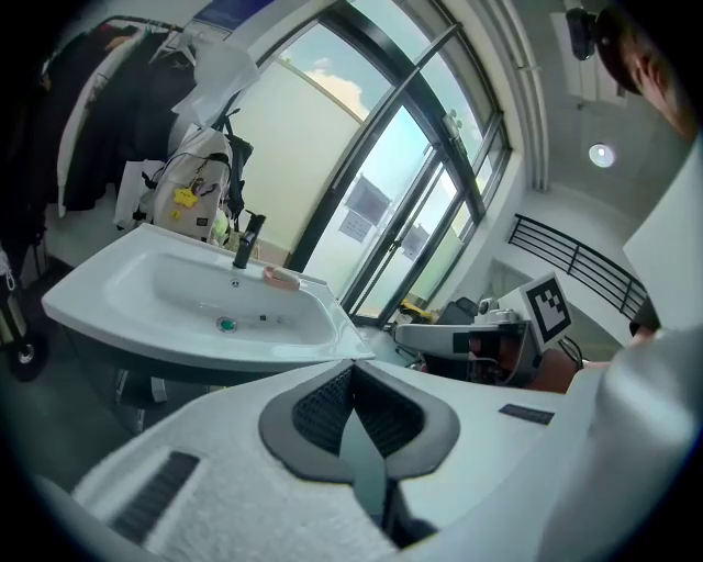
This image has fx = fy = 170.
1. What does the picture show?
A fisheye view over a gripper shows a white sink with a black faucet, a backpack and hanging clothes behind it, and large windows in a bright room.
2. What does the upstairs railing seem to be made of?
black metal
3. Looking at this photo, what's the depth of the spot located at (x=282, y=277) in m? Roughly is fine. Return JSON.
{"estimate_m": 0.5}
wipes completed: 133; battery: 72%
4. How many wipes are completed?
133 wipes
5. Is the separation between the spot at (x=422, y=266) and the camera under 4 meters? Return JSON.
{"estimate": true}
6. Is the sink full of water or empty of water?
empty of water
